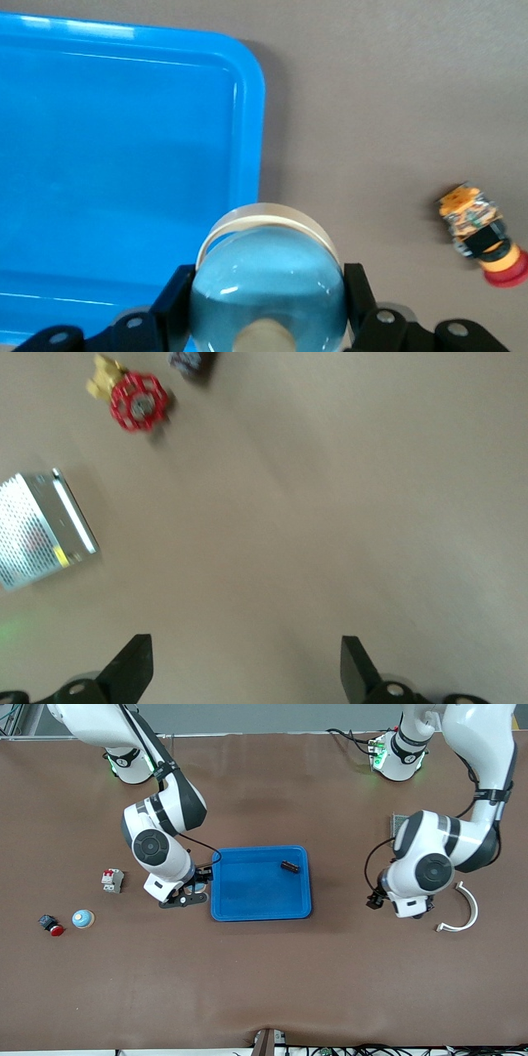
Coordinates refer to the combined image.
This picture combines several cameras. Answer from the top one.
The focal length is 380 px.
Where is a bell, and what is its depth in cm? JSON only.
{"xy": [266, 297], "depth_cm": 12.0}
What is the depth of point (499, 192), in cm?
29.6
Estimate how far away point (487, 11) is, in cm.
26.1
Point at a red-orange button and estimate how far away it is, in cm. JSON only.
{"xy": [483, 233], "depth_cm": 27.4}
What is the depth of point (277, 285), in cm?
12.1
